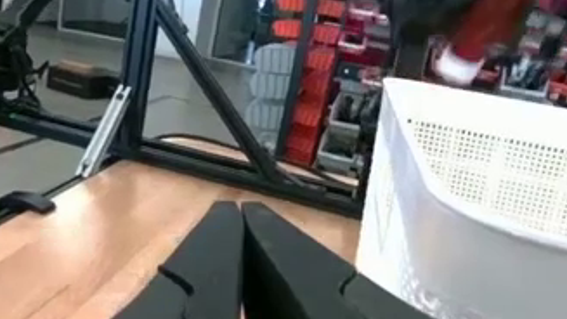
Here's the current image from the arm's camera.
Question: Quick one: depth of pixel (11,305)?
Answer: 16in.

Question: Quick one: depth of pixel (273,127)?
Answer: 103in.

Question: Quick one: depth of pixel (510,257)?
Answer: 5in.

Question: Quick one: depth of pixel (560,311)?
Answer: 5in.

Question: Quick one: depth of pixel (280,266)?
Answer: 3in.

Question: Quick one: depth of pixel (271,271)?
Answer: 3in.

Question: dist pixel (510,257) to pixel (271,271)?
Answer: 3in.

